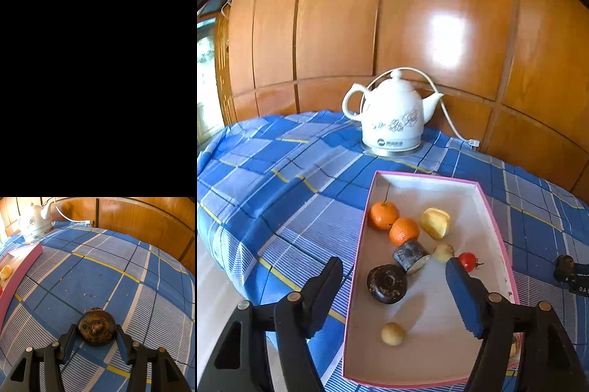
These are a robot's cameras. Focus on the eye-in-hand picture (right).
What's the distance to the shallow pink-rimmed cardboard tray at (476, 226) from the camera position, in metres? 0.274 m.
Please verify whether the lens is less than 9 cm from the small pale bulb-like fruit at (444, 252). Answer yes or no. No.
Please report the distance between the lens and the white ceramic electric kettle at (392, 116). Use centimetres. 36.7 cm.
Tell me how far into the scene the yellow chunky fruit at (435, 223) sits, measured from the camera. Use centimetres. 24.8 cm.
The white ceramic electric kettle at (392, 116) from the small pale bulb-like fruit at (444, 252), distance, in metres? 0.290 m.
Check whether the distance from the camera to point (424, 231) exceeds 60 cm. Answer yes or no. No.
